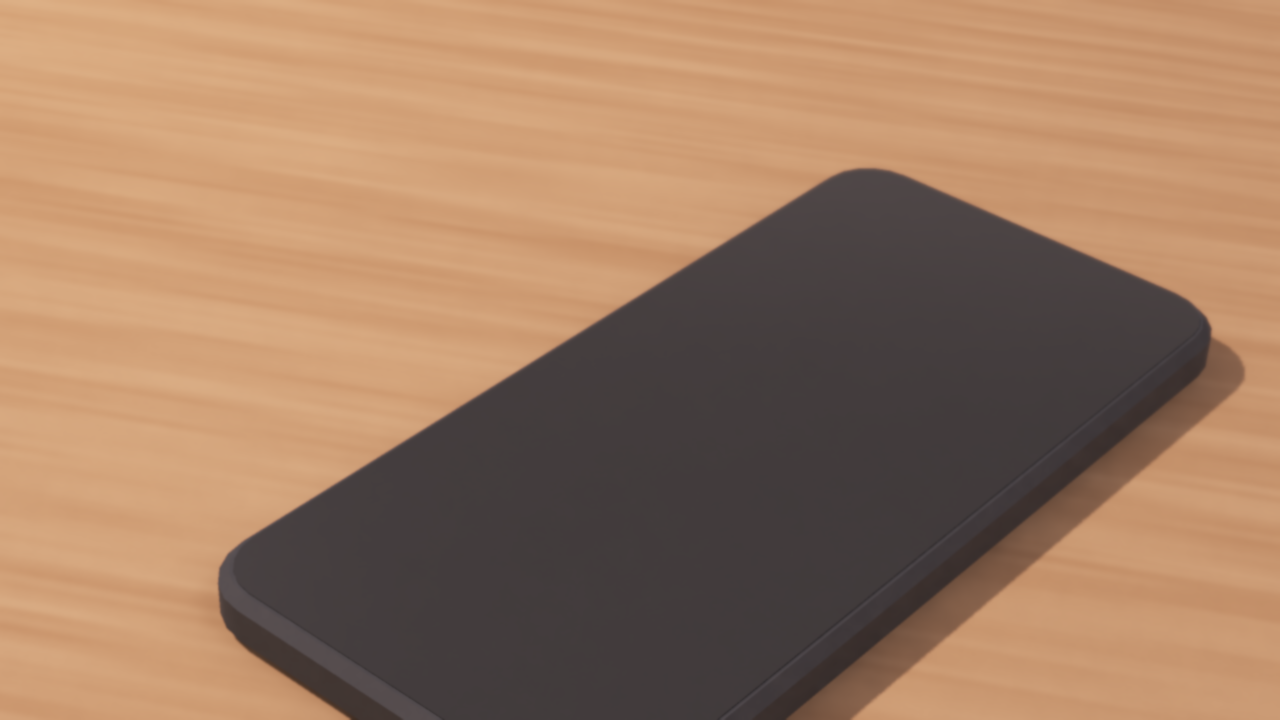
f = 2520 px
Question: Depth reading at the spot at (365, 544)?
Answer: Close to 32.6 centimetres.

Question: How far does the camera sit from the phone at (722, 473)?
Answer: Somewhere near 34.1 centimetres.

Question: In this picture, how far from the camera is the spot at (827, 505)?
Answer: It's roughly 33.6 centimetres from the lens.

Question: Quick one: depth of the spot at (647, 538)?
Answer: I'd estimate 32.9 centimetres.

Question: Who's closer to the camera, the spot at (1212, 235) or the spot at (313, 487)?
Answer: Should be the spot at (313, 487).

